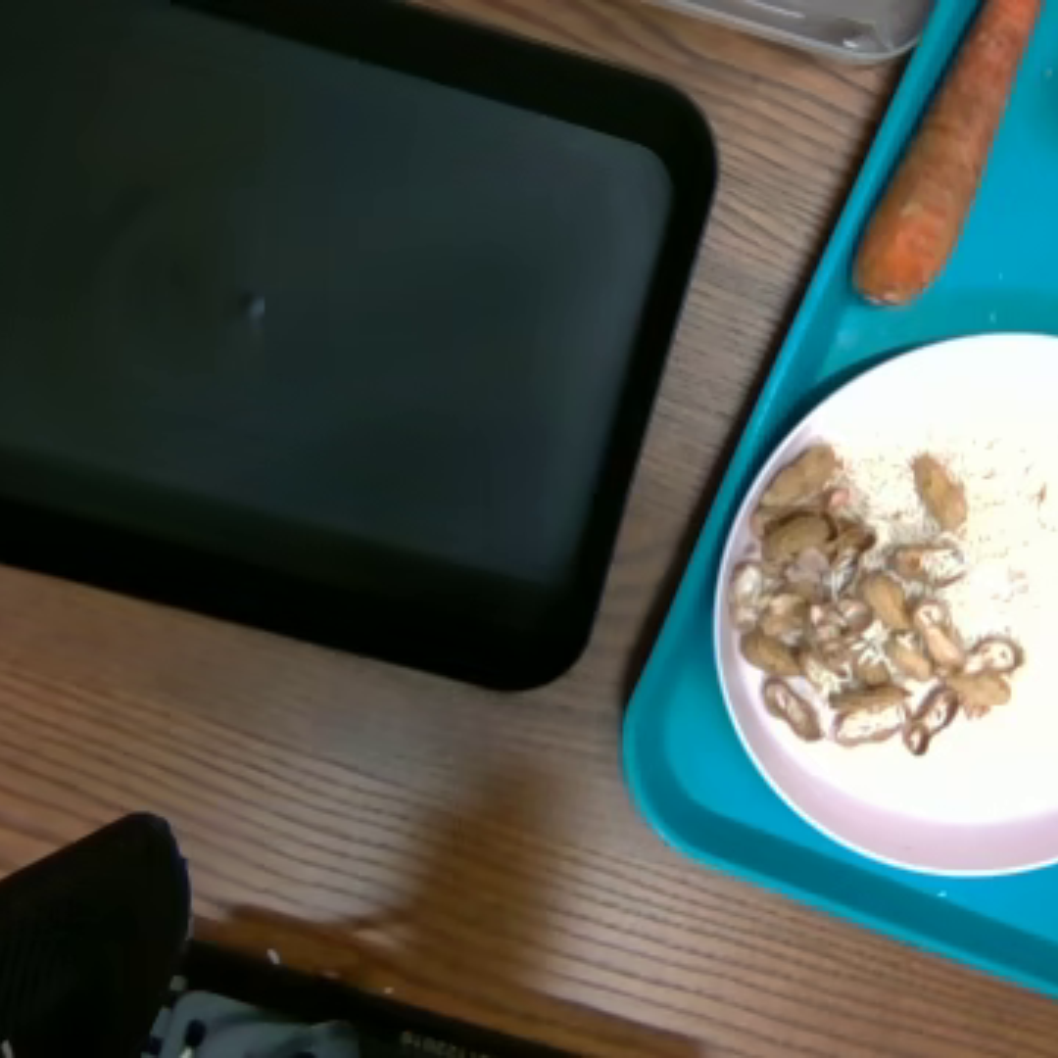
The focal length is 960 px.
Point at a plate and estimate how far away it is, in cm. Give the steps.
Position in the image: (1041, 777)
Edges: (991, 336), (991, 874)
Apparent span = 874 − 336 = 538 px
True span ≈ 19.0 cm
Depth = focal length × true span / apparent span = 960 × 19.0 / 538 = 33.9 cm
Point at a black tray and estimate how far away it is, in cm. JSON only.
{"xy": [201, 274], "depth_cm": 30.4}
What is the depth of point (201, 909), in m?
0.35
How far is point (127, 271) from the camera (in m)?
0.30
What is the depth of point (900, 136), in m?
0.29
